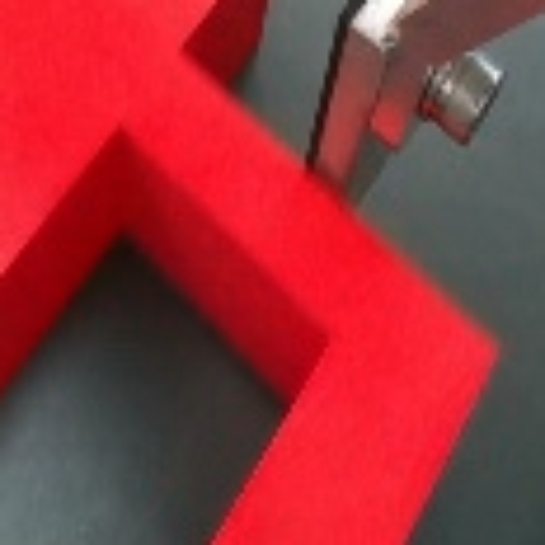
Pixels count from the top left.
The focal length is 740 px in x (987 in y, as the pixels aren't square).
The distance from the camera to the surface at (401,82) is 11.6 centimetres.
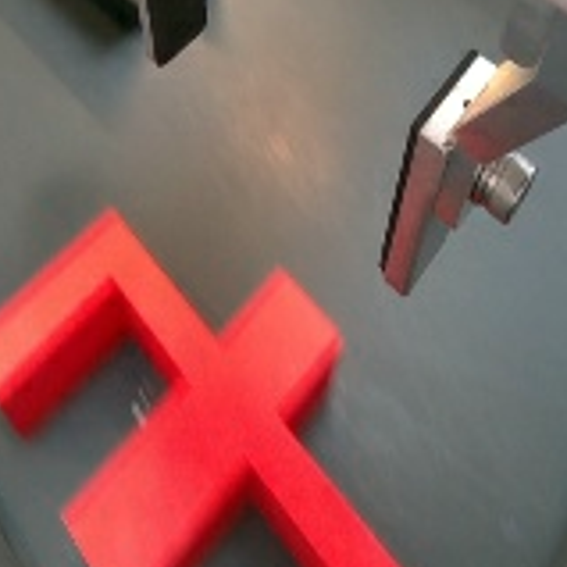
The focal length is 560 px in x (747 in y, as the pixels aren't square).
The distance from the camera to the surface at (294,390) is 19.5 centimetres.
